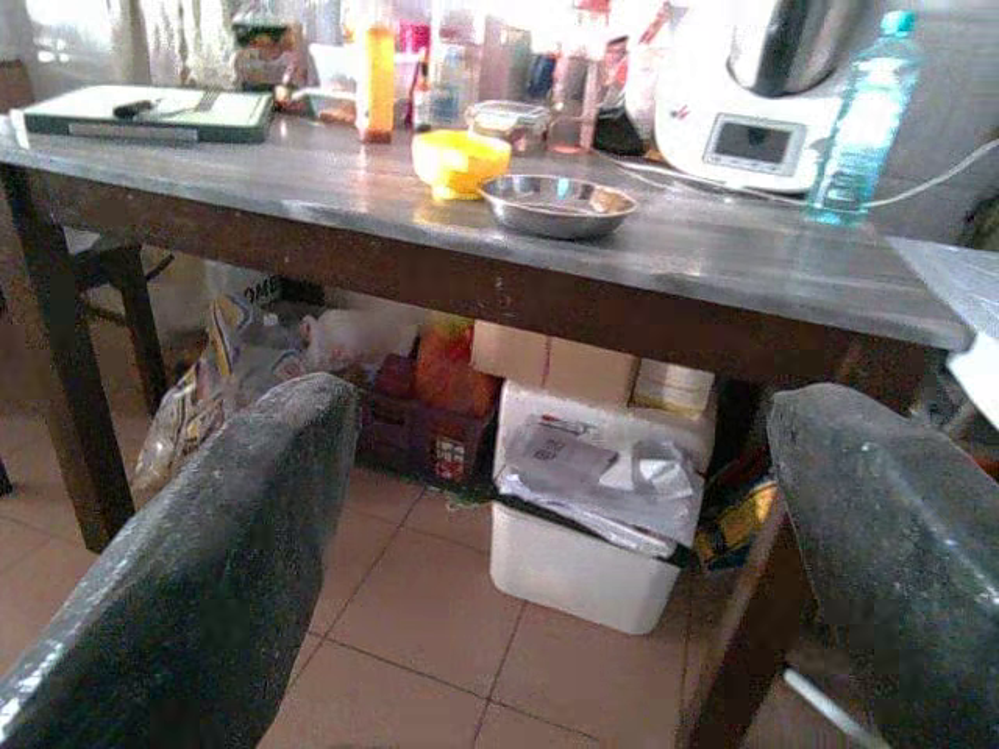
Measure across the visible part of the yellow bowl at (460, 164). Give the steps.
Actual span ≈ 10.1 cm
Opposite edges: (414, 164), (508, 164)
Span in pixels = 508 − 414 = 94 px
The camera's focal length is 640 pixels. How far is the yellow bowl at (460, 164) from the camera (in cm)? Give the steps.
Depth = focal length × actual span ÷ span in pixels = 640 × 10.1 ÷ 94 = 68.8 cm
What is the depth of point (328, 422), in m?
0.087
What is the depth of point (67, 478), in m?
1.035
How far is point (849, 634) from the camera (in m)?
0.079
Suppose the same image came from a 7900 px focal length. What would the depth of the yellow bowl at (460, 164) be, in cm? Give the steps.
Depth = focal length × actual span ÷ span in pixels = 7900 × 10.1 ÷ 94 = 848.8 cm
